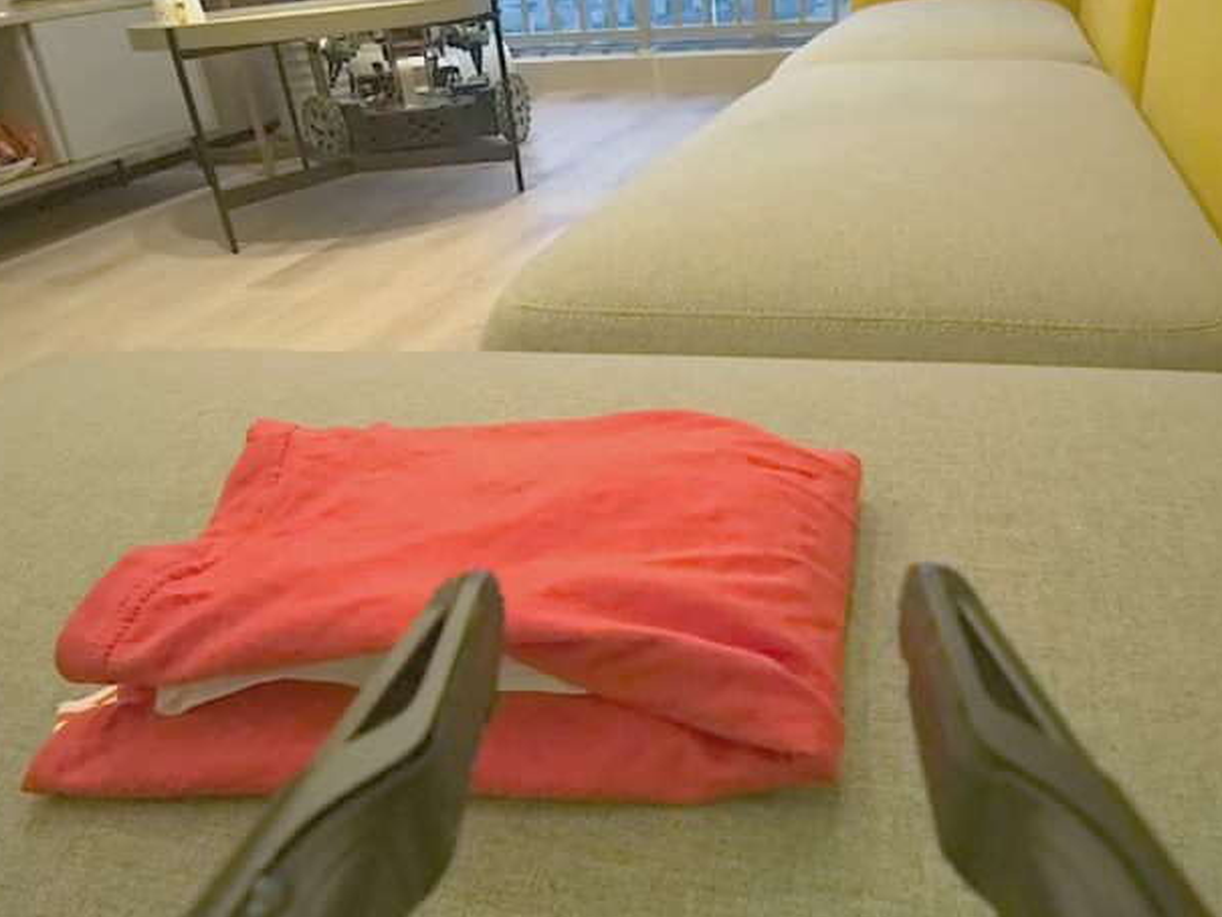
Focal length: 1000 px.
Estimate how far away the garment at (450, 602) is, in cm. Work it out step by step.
True size ≈ 20.5 cm
Endpoints: (85, 599), (845, 607)
Apparent size = sqrt((845 - 85)^2 + (607 - 599)^2) = 760 px
Distance = focal length * true size / apparent size = 1000 * 20.5 / 760 = 27.0 cm
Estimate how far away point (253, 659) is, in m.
0.249
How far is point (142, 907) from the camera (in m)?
0.237
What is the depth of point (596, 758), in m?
0.241
